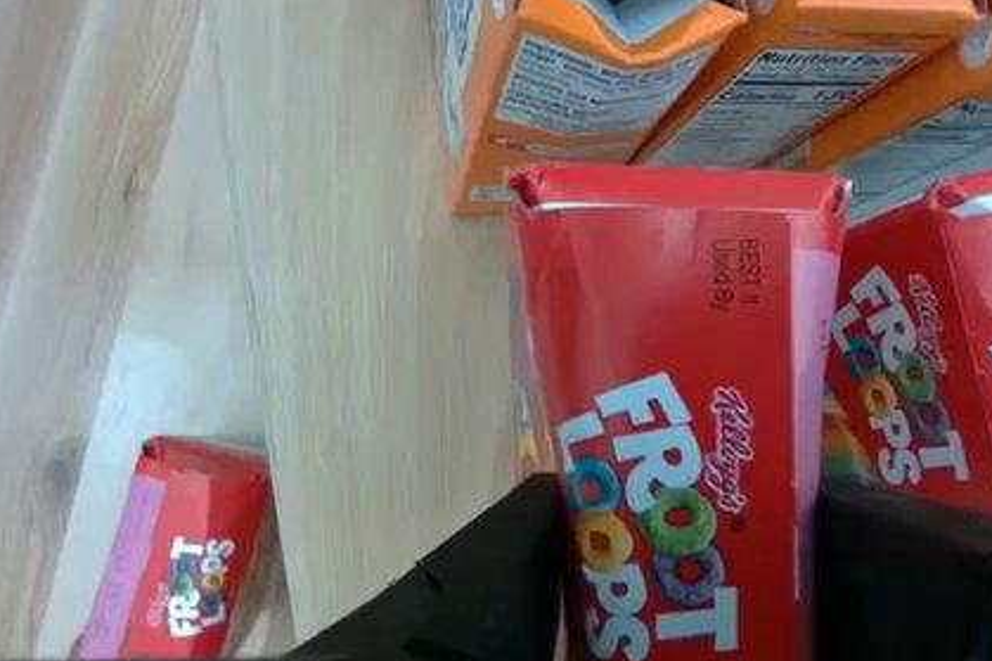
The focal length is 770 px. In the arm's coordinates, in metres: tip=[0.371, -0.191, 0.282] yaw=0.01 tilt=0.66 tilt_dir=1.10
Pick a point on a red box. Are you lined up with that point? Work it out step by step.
Red box: at (685, 437)
Going straight down, the gripper lands at: (661, 507)
Gap right in the picture: about -0.009 m (measured in the arm's xy plane; from this camera angle, the point appears right of the landing spot)
Gap up in the picture: about 0.006 m
Picture right, in the arm's axes = (cos(yaw), sin(yaw)) = (cos(0.01), sin(0.01)) = (1.000, 0.010)
Picture up, in the arm's axes = (-sin(yaw), cos(yaw)) = (-0.010, 1.000)
Move = gap right * picture right + gap up * picture up = -0.009 * (1.000, 0.010) + 0.006 * (-0.010, 1.000) = (-0.009, 0.006) m
New position = tip + move = (0.371, -0.191) + (-0.009, 0.006) = (0.362, -0.185) m
Length of the move = sqrt((-0.009)^2 + 0.006^2) = 0.011 m
Lined up (within 0.02 m)? 0.011 < 0.02, so yes
